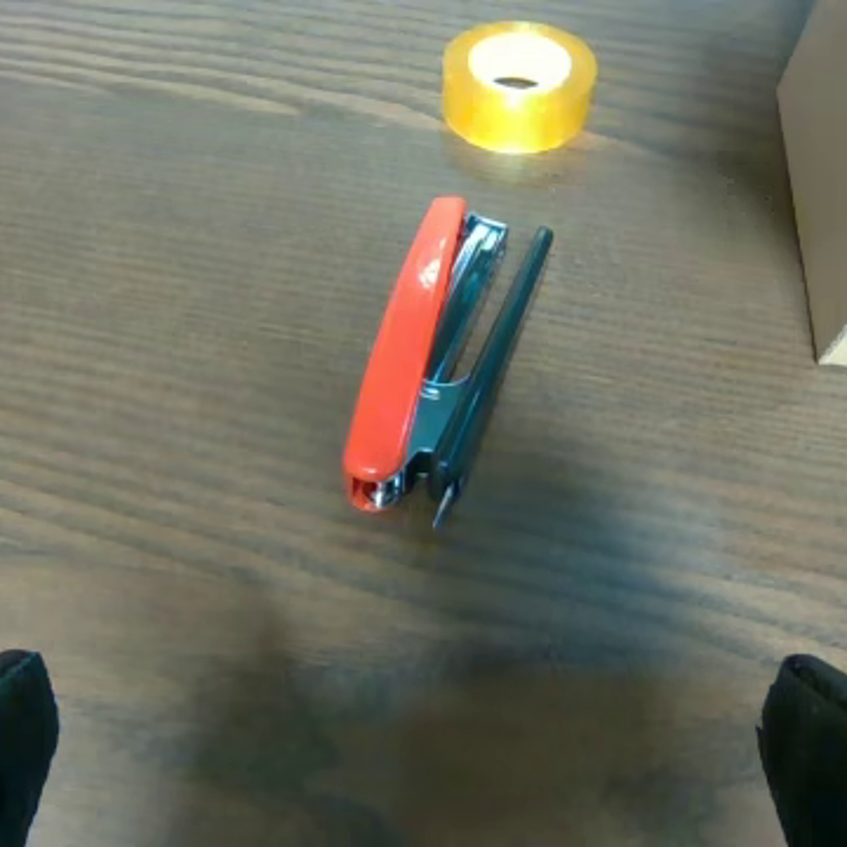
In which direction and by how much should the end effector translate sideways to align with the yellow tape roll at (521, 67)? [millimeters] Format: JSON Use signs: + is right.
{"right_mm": 43}

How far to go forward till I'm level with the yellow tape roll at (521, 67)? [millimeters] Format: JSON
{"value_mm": 240}

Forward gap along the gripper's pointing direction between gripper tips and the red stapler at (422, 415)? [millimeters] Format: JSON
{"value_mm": 107}

